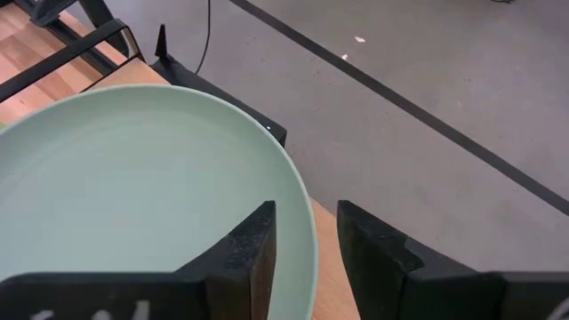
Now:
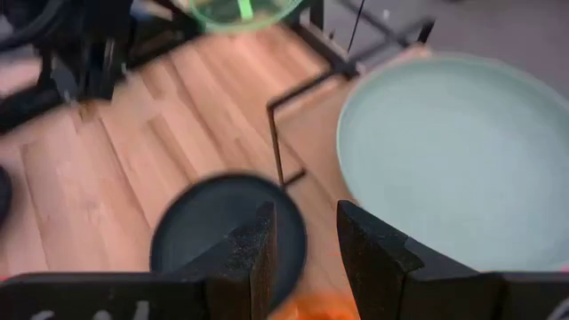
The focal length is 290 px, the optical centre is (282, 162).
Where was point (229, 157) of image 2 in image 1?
out of view
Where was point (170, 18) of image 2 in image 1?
out of view
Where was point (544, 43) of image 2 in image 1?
[396, 12]
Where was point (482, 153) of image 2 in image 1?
[192, 229]
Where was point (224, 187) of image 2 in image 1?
out of view
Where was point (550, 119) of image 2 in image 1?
[269, 166]
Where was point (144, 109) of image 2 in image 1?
out of view
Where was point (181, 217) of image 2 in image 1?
out of view
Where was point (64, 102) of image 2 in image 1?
out of view
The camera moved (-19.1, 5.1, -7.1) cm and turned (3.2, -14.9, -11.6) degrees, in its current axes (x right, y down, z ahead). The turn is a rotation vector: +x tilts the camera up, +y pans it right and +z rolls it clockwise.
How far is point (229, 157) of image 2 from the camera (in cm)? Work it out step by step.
In image 1: out of view, so can't triangulate
Depth by eye ≈ 44.7 cm
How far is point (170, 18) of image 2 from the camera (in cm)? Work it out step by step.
In image 1: out of view, so can't triangulate
Depth by eye ≈ 27.8 cm
